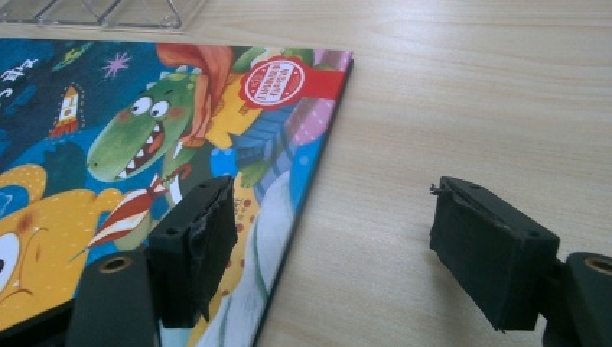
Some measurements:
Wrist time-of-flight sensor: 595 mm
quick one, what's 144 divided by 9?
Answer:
144 divided by 9 is 16.
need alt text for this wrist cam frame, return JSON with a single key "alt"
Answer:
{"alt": "Black gripper fingers above a wooden table with a colorful illustrated children's book on the left"}
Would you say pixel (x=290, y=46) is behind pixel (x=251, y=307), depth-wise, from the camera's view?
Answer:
Yes
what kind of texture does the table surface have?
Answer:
It has a light wood-grain texture.
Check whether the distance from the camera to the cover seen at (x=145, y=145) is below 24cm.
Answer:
Yes
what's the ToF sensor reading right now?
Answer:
595 mm
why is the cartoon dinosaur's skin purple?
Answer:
The dinosaur's skin is actually green, not purple.
